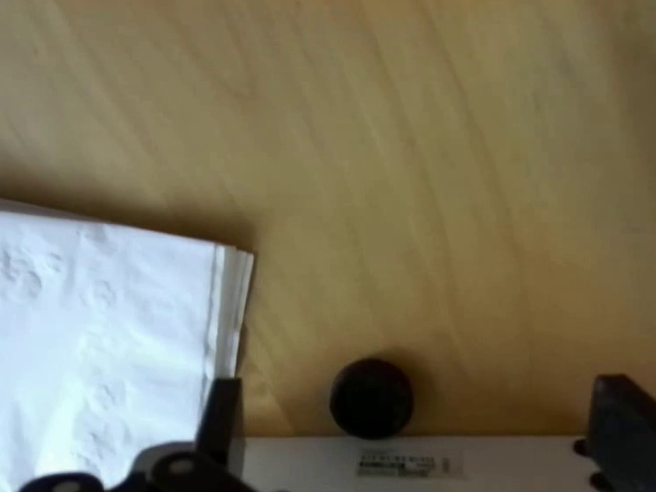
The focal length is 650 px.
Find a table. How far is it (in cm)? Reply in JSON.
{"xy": [436, 218], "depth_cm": 21.1}
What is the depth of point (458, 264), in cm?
21.7
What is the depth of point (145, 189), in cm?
22.2
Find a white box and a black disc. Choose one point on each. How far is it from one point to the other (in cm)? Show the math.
White box: at (303, 465), depth: about 24.1 cm
Black disc: at (373, 399), depth: about 23.5 cm
Gap across the image: about 3.6 cm
Depth gap = 24.1 - 23.5 = 0.6 cm
Total distance = sqrt(gap across the image^2 + depth gap^2) = sqrt(3.6^2 + 0.6^2) = 3.6 cm
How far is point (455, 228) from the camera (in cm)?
21.2
